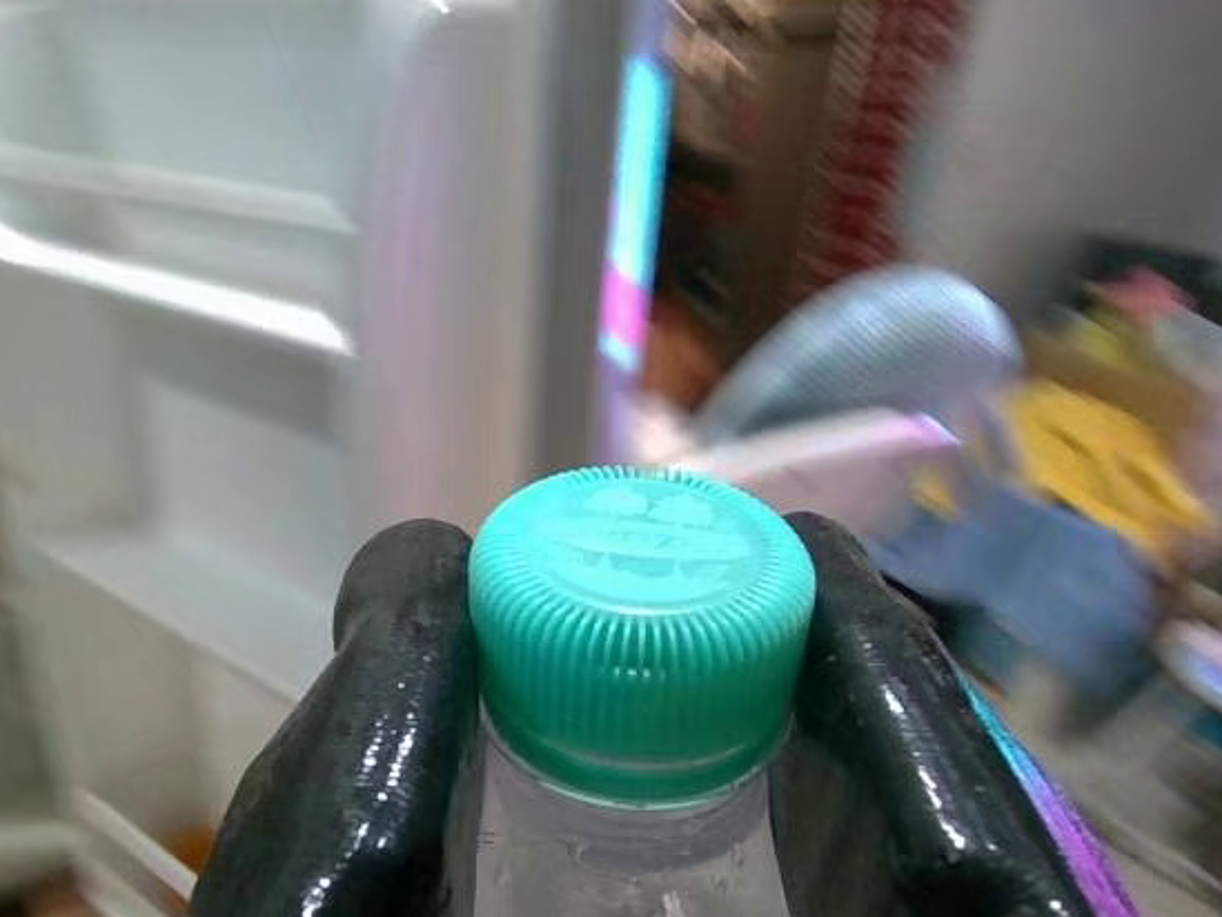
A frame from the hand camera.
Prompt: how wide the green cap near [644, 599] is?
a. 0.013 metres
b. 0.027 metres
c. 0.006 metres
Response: b

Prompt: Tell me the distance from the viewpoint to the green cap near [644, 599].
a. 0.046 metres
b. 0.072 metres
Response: b

